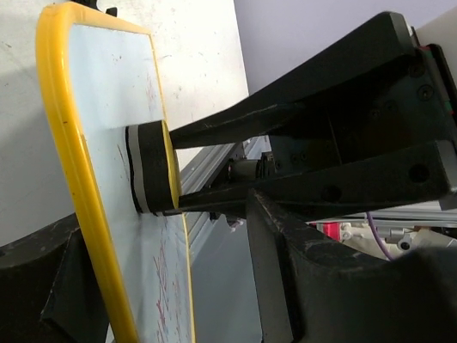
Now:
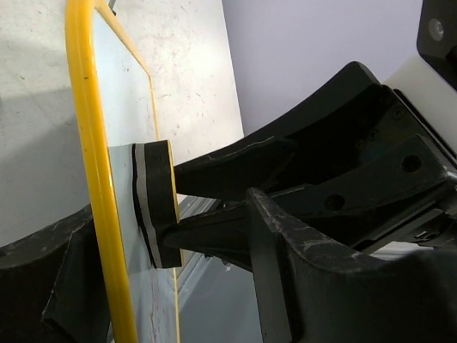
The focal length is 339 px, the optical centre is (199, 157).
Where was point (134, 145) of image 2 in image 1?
[127, 129]
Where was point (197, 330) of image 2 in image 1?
[203, 289]
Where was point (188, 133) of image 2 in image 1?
[191, 95]
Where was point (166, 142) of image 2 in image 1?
[160, 122]
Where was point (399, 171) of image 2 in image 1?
moved
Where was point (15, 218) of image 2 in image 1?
[13, 195]
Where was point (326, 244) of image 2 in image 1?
on the gripper
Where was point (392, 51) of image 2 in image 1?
out of view
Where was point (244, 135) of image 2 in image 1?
[248, 92]
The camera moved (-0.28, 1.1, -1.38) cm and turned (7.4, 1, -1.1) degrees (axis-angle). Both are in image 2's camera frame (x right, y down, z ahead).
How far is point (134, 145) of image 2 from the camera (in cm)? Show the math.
Match in image 1: (127, 129)
Lens distortion: small
With the camera's turn undone = (127, 129) rotated by (-7.4, -1, 1.1) degrees = (121, 171)
Parallax in y = 171 − 145 = 26 px
Pixels from centre = 171 − 157 = 14 px
Depth = (focal length × move down − pixels from centre × move ahead) / parallax = (339 × 1.1 − 14 × (-1.38)) / 26 = (372.9 − (-19.32)) / 26 = 392.22 / 26 = 15.1 cm
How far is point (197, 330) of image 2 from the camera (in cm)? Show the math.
Match in image 1: (203, 289)
Lens distortion: small
With the camera's turn undone = (203, 289) rotated by (-7.4, -1, 1.1) degrees = (194, 342)
Parallax in y = 342 − 330 = 12 px
Pixels from centre = 342 − 157 = 185 px
Depth = (focal length × move down − pixels from centre × move ahead) / parallax = (339 × 1.1 − 185 × (-1.38)) / 12 = (372.9 − (-255.3)) / 12 = 628.2 / 12 = 52.4 cm
